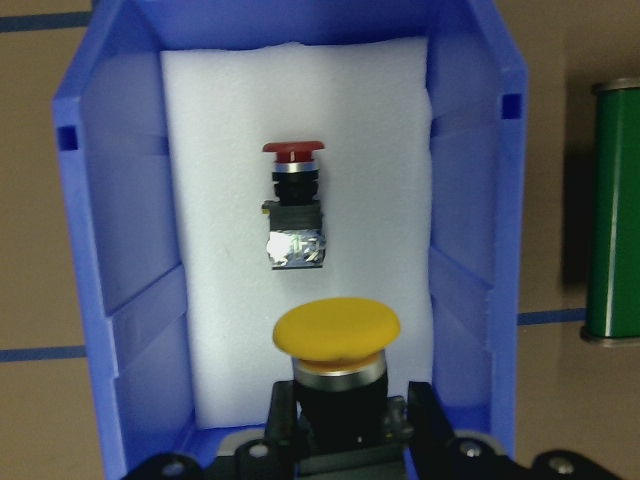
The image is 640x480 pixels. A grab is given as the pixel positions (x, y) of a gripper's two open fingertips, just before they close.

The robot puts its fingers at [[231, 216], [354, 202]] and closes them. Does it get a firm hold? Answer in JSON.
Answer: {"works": true}

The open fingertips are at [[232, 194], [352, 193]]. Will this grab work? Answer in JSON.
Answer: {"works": true}

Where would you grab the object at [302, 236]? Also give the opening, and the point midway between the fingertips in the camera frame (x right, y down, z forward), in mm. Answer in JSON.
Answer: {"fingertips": [[247, 204], [337, 203]], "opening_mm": 59, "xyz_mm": [-19, -25, 304]}

